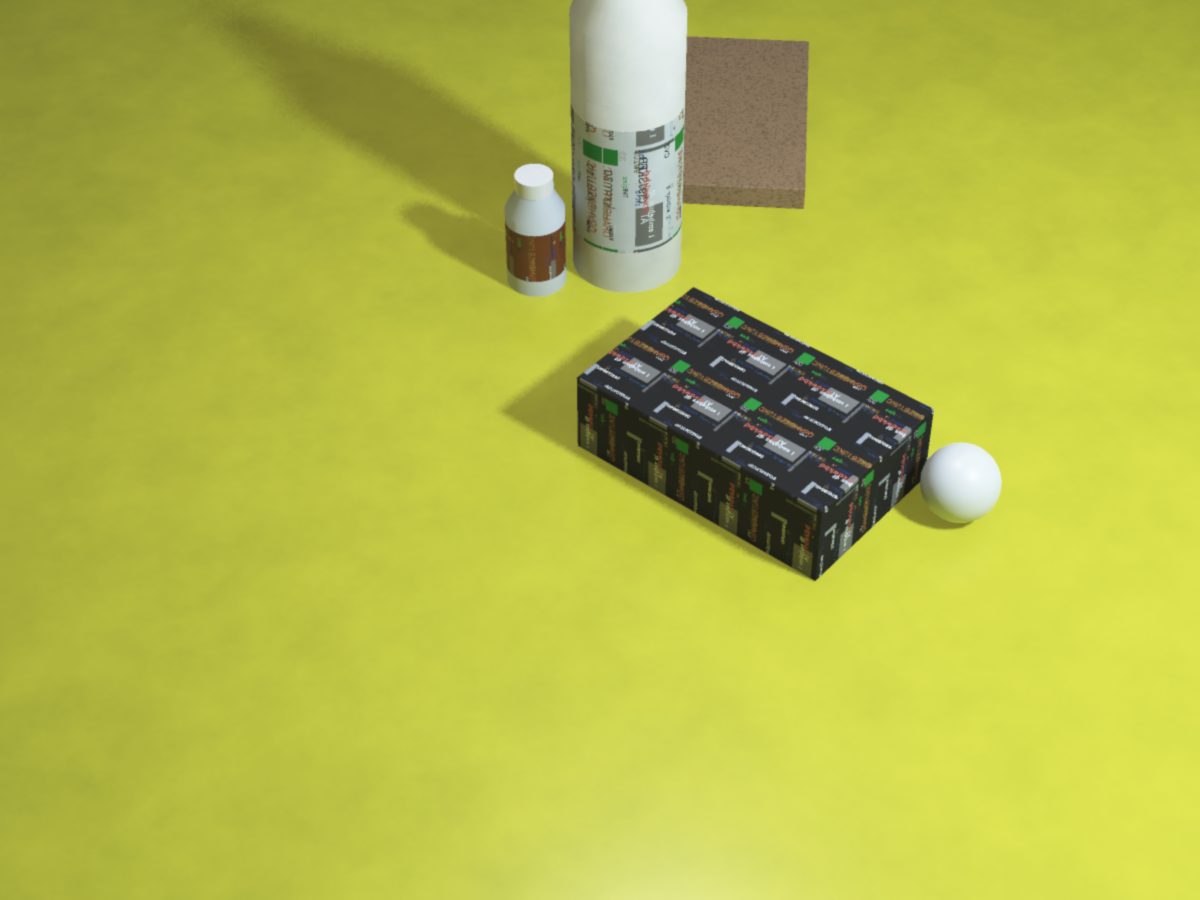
> what depth is the bottle at [535, 233] at
Measure in metres. Leave out the unit.
1.69
> is the box at [754, 430] further away than 0.61m from cam
Yes.
> Based on this photo, what's the distance between the bottle at [535, 233] and the surface at [184, 25] in metres? Leave out the unit.
0.53
> Find the depth of the surface at [920, 801]. Measure in metres. Leave out the unit.
1.36
> Estimate the camera's range to the ball at [960, 482]. Measure in metres. Leave out the unit.
1.51
> Tell me the distance between the camera and the surface at [1144, 817]. Measure in metres. Leave out the unit.
1.35
> Looking at this photo, what's the depth of the surface at [634, 52] in metres? Leave out the unit.
1.58
> Between the box at [754, 430] and the ball at [960, 482], how far is it in metres? Leave out the unit.
0.15
